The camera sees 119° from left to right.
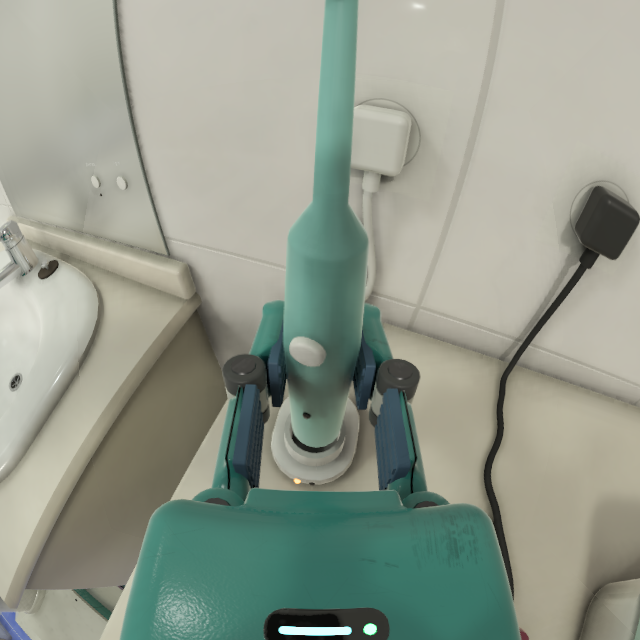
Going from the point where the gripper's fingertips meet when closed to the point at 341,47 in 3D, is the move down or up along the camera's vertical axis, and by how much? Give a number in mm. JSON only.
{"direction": "up", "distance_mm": 61}

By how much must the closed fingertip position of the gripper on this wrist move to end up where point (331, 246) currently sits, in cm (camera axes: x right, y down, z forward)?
(0.2, -2.7, -6.4)

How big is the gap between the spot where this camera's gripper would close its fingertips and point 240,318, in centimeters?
27.2

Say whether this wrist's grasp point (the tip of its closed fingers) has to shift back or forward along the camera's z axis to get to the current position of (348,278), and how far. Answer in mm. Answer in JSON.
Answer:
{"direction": "back", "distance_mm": 57}

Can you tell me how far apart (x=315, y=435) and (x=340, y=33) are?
163mm

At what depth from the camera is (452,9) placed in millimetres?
95

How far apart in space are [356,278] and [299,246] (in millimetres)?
17

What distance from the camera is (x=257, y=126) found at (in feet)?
0.63

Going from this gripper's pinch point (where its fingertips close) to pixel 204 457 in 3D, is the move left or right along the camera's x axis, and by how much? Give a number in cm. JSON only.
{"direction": "left", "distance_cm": 8.6}

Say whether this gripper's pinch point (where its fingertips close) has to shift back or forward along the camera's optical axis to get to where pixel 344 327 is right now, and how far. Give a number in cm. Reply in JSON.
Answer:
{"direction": "back", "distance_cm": 4.4}

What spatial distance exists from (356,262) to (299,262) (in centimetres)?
1.4

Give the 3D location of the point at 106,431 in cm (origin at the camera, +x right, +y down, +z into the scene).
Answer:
(-23.2, 12.1, 26.5)

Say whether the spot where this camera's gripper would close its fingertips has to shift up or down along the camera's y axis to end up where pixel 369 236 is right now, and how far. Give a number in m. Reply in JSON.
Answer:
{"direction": "up", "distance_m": 0.070}

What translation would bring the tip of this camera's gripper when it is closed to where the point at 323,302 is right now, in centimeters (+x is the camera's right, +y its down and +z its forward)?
(0.1, -1.5, -5.3)

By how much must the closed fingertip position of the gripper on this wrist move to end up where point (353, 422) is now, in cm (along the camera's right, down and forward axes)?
(2.4, 6.4, 7.7)

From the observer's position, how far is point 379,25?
11.7cm

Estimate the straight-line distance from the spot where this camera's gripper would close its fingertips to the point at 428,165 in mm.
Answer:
135

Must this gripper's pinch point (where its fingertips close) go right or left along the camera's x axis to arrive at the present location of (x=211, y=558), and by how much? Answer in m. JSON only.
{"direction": "left", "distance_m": 0.019}

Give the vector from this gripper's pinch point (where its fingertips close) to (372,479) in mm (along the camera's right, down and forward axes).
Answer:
(37, 104, 62)

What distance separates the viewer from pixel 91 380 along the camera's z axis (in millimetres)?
284
